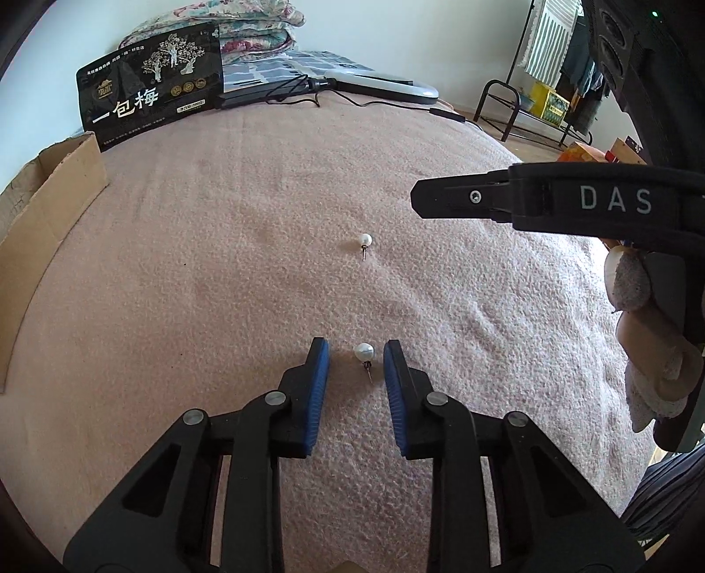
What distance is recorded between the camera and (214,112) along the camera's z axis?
0.312 metres

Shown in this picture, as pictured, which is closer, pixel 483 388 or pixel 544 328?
pixel 483 388

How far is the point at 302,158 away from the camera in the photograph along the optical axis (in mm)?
234

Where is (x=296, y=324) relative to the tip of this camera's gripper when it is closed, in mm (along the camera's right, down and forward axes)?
(-29, -11, 3)

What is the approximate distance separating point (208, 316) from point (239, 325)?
1.9 cm

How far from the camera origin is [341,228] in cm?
18.0

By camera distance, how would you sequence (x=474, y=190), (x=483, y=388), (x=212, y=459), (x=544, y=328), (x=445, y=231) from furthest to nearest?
(x=445, y=231), (x=544, y=328), (x=483, y=388), (x=474, y=190), (x=212, y=459)

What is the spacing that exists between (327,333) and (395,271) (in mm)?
59

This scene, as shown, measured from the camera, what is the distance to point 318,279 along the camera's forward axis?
5.98 inches

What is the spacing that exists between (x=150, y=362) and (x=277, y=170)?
18.1 centimetres

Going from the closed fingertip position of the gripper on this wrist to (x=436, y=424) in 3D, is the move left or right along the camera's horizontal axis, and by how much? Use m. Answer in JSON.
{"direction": "right", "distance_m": 0.025}

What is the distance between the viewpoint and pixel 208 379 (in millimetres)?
108

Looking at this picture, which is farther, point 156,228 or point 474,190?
point 156,228

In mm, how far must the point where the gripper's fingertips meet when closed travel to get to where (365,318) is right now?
19

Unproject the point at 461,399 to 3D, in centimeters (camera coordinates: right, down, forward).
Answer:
(5.4, 6.1, 11.8)

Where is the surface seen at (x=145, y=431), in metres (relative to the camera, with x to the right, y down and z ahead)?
(-0.098, 0.073, 0.084)

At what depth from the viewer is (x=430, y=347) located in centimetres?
13.5

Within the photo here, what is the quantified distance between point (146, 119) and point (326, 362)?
1.407 feet

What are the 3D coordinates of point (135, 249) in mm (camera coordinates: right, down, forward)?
(-154, -20, 145)

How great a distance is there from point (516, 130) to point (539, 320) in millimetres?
2304

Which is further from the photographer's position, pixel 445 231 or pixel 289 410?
pixel 445 231

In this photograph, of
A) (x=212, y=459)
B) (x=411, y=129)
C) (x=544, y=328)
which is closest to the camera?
(x=212, y=459)

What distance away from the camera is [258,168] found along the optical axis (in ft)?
0.714

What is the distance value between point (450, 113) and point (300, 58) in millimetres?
862

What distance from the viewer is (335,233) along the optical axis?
176mm

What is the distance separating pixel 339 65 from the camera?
2.533ft

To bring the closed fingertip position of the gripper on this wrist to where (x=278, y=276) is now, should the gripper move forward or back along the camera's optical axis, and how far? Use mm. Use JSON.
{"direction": "forward", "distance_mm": 19}
